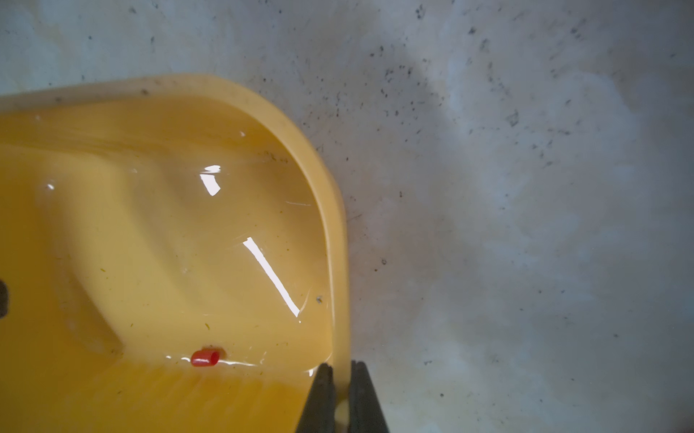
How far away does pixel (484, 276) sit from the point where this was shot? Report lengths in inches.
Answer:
approx. 4.9 in
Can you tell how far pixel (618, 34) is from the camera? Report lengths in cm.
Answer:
approx. 9.4 cm
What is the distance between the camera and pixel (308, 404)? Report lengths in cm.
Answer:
approx. 7.2 cm
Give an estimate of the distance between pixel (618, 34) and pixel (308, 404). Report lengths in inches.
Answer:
approx. 6.6 in
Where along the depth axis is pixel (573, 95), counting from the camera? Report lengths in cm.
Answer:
approx. 10.1 cm
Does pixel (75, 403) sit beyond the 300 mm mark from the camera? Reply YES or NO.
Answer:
NO
